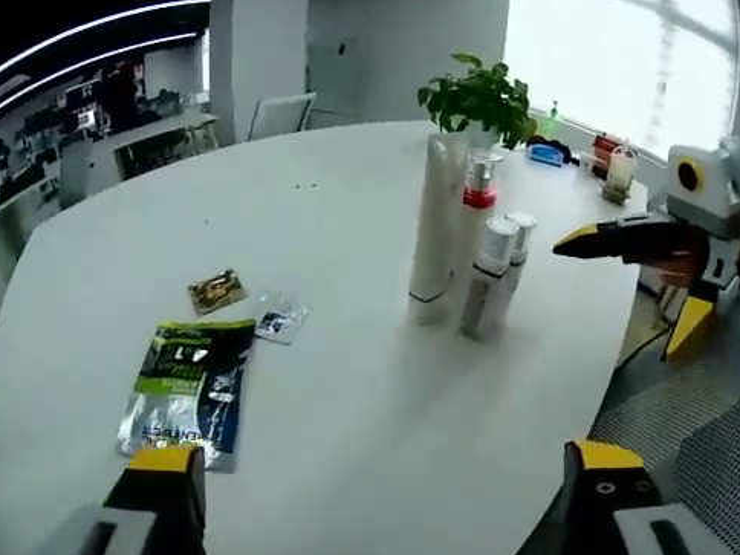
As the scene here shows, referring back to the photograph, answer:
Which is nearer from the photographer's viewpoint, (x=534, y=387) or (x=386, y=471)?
(x=386, y=471)

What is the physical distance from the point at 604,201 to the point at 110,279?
121.8 cm

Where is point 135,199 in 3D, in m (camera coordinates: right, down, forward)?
(-0.584, -0.205, 0.632)

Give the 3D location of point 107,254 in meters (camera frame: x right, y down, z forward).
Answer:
(-0.462, -0.051, 0.428)

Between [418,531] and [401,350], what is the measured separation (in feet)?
0.548

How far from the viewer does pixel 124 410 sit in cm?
21.5

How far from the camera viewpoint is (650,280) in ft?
5.673

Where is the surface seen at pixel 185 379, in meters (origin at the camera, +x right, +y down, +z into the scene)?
(-0.170, 0.090, 0.250)

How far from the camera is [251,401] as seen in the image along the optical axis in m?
0.244

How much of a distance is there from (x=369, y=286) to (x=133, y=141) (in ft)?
7.854

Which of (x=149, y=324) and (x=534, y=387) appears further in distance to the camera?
(x=149, y=324)

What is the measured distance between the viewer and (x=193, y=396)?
0.236 meters

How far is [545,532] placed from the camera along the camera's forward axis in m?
0.156

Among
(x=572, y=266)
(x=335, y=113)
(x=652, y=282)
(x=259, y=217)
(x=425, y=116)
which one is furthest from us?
(x=335, y=113)

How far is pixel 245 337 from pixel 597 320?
421 mm

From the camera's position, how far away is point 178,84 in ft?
12.443

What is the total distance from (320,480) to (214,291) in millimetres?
257

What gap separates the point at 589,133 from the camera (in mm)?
1727

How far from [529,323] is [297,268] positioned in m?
0.289

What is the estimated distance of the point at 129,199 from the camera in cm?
64.0

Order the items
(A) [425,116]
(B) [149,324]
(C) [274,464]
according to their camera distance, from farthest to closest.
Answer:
1. (A) [425,116]
2. (B) [149,324]
3. (C) [274,464]

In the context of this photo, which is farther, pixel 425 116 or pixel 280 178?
pixel 425 116

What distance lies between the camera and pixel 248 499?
17.5 centimetres
